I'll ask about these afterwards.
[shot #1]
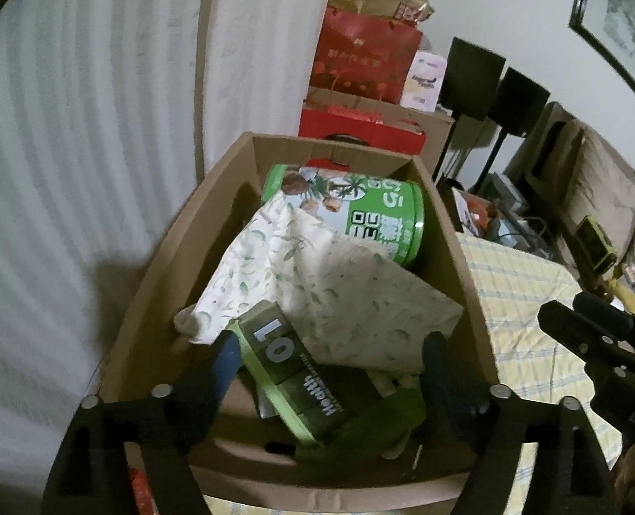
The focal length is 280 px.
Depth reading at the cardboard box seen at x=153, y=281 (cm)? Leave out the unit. 16.0
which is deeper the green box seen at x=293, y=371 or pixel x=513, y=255 pixel x=513, y=255
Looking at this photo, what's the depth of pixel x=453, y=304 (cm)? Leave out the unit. 15.9
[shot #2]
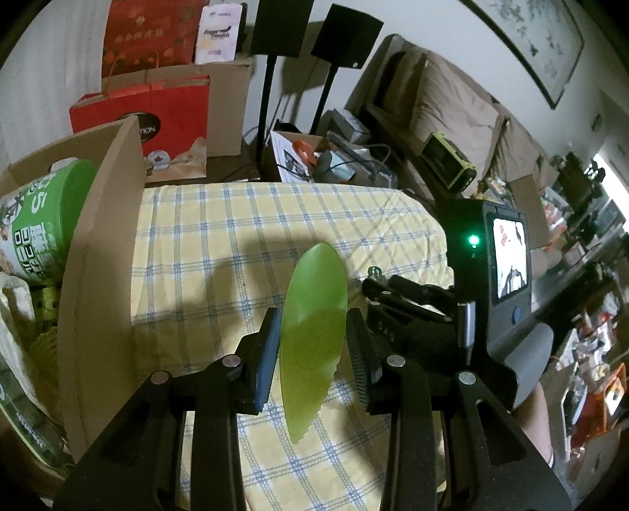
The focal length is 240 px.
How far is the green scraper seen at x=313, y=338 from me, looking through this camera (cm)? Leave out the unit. 11.7
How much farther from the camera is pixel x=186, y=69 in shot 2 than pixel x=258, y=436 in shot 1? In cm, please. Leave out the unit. 17.8
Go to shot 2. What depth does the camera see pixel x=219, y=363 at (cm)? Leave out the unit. 7.5
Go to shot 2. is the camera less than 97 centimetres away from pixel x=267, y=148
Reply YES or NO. YES
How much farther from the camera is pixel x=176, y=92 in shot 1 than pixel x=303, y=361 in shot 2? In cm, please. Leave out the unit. 8.9
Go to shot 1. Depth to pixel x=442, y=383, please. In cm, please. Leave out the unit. 7.5
